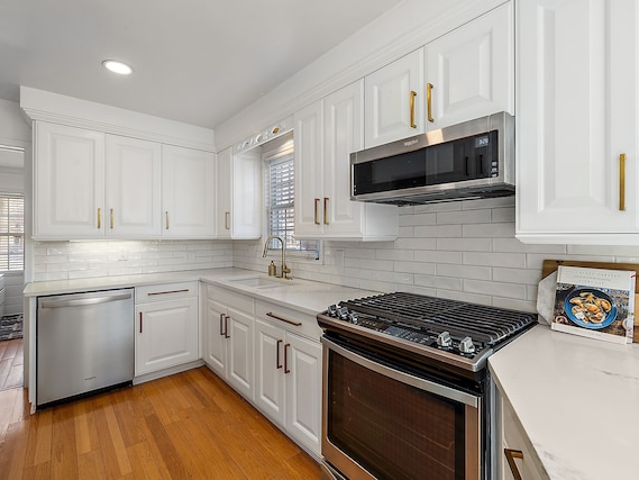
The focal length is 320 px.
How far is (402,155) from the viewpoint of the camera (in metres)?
1.54

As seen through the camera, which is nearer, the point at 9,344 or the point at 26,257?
the point at 26,257

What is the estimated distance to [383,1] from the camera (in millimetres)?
1620

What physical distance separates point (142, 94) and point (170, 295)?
175 cm

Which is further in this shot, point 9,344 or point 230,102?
point 9,344

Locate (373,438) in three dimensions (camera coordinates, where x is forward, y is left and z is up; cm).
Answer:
(137, -23, -85)

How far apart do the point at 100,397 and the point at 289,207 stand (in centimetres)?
230

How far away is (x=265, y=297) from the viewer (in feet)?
7.12

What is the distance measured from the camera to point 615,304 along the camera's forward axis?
121cm

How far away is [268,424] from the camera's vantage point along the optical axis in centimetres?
227

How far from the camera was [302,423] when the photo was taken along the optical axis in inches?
74.2

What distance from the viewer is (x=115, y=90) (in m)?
2.61

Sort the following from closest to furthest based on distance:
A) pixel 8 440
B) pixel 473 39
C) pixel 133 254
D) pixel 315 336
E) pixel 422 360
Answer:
pixel 422 360 < pixel 473 39 < pixel 315 336 < pixel 8 440 < pixel 133 254

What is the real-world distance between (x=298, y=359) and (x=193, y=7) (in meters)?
1.98

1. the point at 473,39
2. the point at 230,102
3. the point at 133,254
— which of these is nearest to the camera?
the point at 473,39

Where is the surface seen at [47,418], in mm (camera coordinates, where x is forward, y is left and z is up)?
(2368, 1979, -1301)

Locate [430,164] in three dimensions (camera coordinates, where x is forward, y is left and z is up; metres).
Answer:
(1.42, -0.49, 0.33)

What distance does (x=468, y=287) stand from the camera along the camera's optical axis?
1.73m

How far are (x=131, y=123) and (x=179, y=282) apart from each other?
1.57 m

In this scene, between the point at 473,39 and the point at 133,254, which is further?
the point at 133,254

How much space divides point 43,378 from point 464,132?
326 centimetres

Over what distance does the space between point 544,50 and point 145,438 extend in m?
2.96

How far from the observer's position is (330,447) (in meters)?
1.58
